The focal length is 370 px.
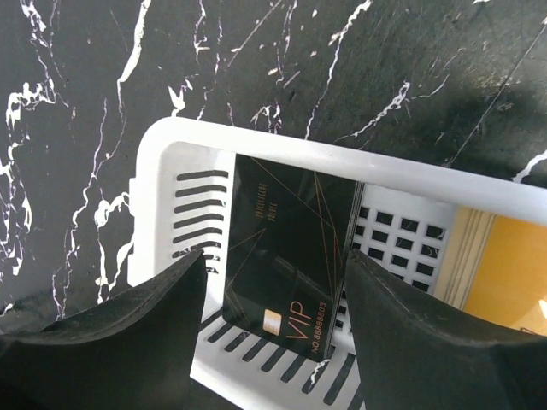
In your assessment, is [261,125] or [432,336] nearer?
[432,336]

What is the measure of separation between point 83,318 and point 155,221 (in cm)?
7.8

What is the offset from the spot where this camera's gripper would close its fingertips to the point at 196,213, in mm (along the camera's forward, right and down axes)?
(27, -37, -16)

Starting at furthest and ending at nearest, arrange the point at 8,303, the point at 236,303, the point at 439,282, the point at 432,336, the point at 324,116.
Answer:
1. the point at 8,303
2. the point at 236,303
3. the point at 324,116
4. the point at 439,282
5. the point at 432,336

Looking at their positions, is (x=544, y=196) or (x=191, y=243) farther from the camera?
(x=191, y=243)

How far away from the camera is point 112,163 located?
8.63 inches

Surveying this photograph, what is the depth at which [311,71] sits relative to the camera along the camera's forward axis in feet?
0.490

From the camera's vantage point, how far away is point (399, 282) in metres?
0.105

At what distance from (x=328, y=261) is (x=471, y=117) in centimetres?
7.4

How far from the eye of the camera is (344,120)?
146mm

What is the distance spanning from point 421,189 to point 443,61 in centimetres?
5.9

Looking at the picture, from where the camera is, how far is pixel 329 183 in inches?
5.60

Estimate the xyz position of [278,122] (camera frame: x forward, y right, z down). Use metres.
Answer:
(0.161, 0.002, -0.036)

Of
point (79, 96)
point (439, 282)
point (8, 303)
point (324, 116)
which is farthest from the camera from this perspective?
point (8, 303)

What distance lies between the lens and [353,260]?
0.436 feet

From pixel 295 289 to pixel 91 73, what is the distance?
0.552 feet

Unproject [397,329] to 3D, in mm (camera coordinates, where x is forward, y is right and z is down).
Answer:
(83, 28, 28)

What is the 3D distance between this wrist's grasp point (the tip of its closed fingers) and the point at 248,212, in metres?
0.025

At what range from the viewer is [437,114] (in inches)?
5.11

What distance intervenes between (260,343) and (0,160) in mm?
250

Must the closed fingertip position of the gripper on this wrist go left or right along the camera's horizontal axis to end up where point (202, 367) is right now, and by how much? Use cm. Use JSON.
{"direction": "left", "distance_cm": 3.1}

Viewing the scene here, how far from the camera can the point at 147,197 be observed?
15.2 cm

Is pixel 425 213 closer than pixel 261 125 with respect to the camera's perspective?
Yes

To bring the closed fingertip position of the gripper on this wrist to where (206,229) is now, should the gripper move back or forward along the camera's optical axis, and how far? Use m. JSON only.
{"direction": "forward", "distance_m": 0.034}

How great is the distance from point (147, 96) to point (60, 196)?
11.0 cm

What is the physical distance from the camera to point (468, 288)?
0.120m

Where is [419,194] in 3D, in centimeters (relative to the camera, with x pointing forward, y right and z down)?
(9.6, 3.8, -0.3)
